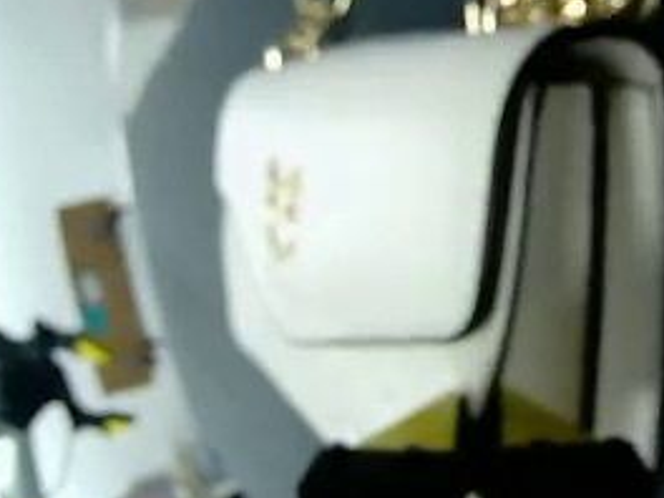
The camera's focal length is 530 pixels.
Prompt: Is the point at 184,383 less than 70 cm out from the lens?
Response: No

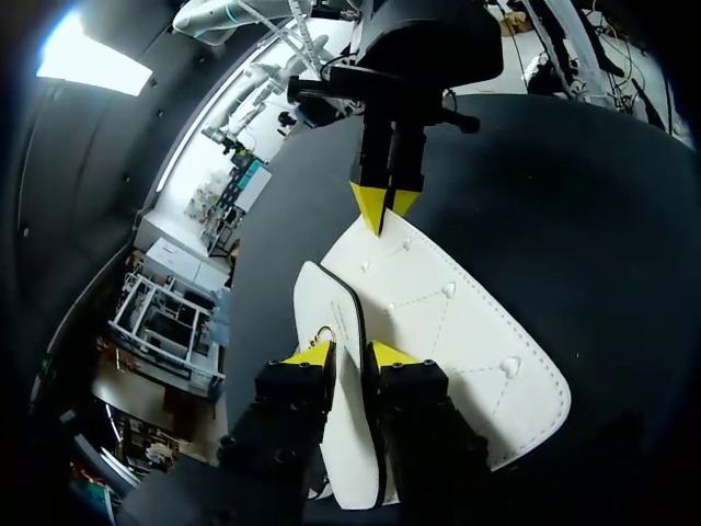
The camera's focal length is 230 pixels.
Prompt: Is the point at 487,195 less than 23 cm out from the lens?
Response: Yes

